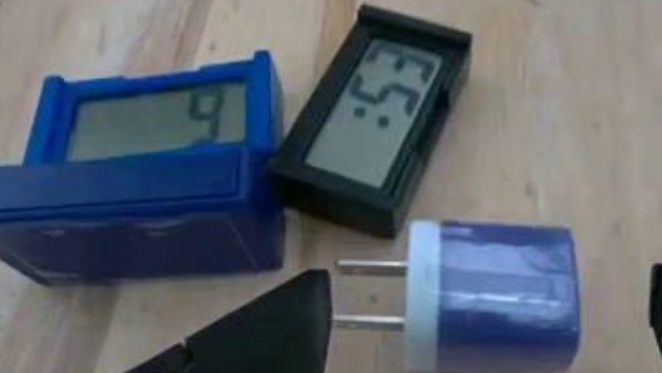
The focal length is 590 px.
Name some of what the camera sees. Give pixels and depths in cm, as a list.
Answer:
- blue clock (123, 189): 13.0 cm
- small blue wall plug (494, 295): 11.2 cm
- black clock (375, 105): 15.8 cm

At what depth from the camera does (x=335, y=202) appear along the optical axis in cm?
14.7

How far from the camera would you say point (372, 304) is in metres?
0.143

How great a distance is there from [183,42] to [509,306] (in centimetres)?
13.7

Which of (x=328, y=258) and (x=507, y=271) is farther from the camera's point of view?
(x=328, y=258)

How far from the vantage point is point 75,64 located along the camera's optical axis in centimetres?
19.9

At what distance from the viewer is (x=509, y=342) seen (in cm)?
11.0

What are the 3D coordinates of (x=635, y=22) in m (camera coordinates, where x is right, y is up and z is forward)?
(0.097, 0.053, 0.176)

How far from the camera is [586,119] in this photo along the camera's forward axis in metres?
0.160

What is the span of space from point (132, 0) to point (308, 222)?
0.108m

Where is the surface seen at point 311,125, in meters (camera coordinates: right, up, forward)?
(-0.004, 0.016, 0.157)

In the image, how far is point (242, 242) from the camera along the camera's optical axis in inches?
5.44

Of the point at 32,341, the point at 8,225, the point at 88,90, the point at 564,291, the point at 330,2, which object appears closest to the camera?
the point at 564,291

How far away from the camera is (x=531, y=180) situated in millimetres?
153

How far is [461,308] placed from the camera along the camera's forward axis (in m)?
0.112

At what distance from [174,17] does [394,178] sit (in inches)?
4.08

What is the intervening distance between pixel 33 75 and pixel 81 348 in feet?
0.307

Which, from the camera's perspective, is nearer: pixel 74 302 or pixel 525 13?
pixel 74 302
